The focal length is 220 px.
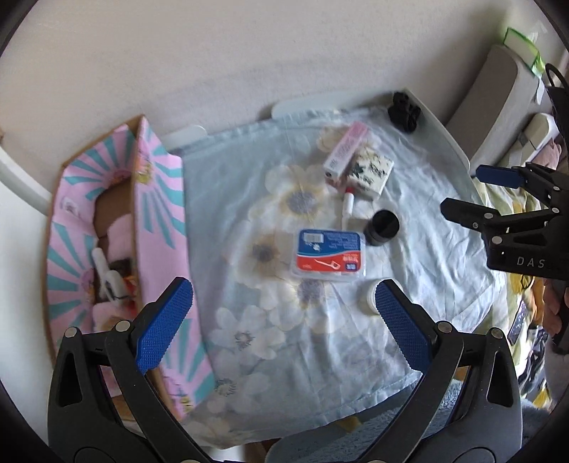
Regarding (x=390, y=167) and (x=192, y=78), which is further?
(x=390, y=167)

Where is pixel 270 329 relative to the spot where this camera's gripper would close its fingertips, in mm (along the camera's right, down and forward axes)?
(-12, 70, 72)

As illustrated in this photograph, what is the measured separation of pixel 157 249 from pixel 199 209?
0.09m

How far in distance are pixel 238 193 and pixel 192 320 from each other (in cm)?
15.6

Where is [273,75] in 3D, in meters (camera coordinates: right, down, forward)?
(-0.014, -0.211, 0.258)

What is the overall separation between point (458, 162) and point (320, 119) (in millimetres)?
248

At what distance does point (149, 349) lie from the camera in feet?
0.20

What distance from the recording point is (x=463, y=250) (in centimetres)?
23.1

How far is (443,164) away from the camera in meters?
0.29

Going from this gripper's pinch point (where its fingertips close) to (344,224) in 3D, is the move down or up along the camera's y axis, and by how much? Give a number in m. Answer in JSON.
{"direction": "up", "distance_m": 0.035}

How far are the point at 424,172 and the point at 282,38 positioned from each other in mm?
282

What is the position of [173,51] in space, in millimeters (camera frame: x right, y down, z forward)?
(-120, -190, 160)

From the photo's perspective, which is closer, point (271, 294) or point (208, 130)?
point (271, 294)

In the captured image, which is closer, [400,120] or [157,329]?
[157,329]

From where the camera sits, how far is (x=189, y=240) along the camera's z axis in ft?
0.79

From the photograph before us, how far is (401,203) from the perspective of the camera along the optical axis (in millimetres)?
257

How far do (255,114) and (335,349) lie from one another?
0.33 m

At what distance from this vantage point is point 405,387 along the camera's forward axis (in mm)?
172

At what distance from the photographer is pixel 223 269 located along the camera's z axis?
0.23 metres

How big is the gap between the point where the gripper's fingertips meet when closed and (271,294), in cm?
9.5

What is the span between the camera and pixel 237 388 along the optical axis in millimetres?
176

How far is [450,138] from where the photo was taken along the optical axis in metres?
0.27

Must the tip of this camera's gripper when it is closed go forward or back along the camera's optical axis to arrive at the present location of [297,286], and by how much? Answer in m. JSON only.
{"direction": "forward", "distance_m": 0.090}

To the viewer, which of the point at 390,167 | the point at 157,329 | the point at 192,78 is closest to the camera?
the point at 157,329

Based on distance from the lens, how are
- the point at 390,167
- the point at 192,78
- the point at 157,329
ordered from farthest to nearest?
the point at 390,167 → the point at 192,78 → the point at 157,329

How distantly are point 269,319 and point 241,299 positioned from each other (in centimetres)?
3.5

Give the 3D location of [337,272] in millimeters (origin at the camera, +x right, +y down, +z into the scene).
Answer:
(53, 47, 208)
